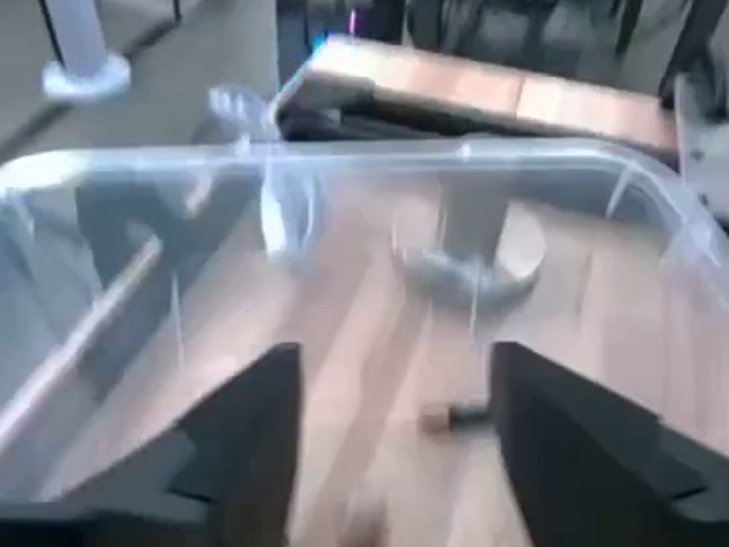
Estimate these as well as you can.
The camera depth at the spot at (716, 193) is 44.7 centimeters.
Of the spot at (338, 412) and the spot at (545, 95), nearest the camera position is the spot at (338, 412).
The segment joining the spot at (545, 95) and the spot at (480, 4) has a length of 154.7 centimeters.
For the spot at (250, 34) versus the spot at (454, 364), closer to the camera is the spot at (454, 364).
The camera's distance to the spot at (480, 4) comes out to 194.4 centimeters.
